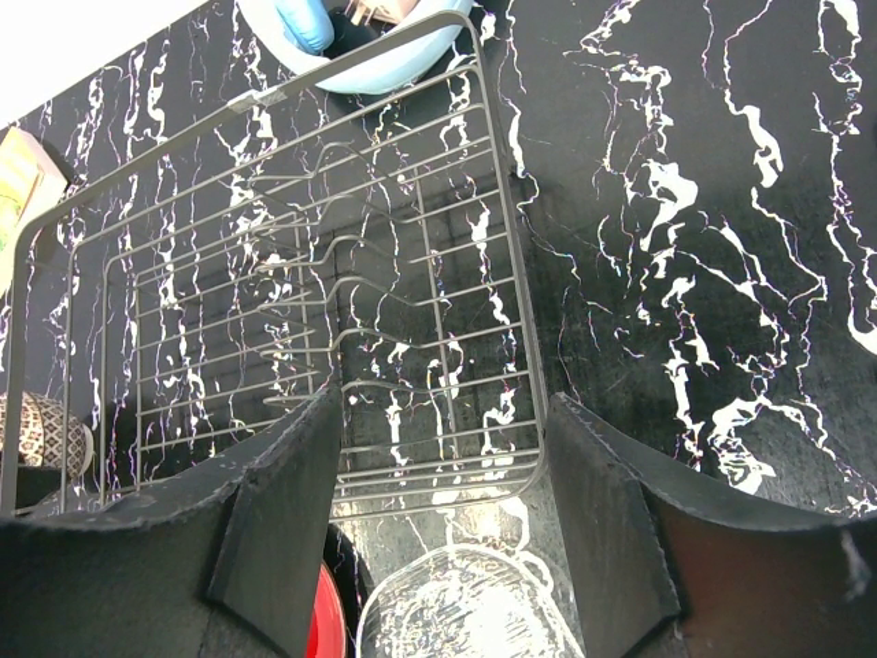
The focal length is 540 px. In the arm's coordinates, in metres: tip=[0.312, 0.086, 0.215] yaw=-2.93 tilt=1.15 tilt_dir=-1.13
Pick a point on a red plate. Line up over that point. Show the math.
Red plate: pixel (326, 636)
Spot straight below the gripper: (590, 431)
Error right in the image ≈ -0.181 m
Error up in the image ≈ -0.134 m
Image right, in the arm's axes = (cos(yaw), sin(yaw)) = (cos(-2.93), sin(-2.93)) = (-0.978, -0.210)
Image up, in the arm's axes = (-sin(yaw), cos(yaw)) = (0.210, -0.978)
Move = error right × image right + error up × image up = -0.181 × (-0.978, -0.210) + (-0.134) × (0.210, -0.978) = (0.149, 0.169) m
Goal = tip + move = (0.312, 0.086) + (0.149, 0.169) = (0.461, 0.255) m
Distance to move = √(0.149² + 0.169²) = 0.225 m
Already lined up (within 0.02 m)? 0.225 ≥ 0.02, so no
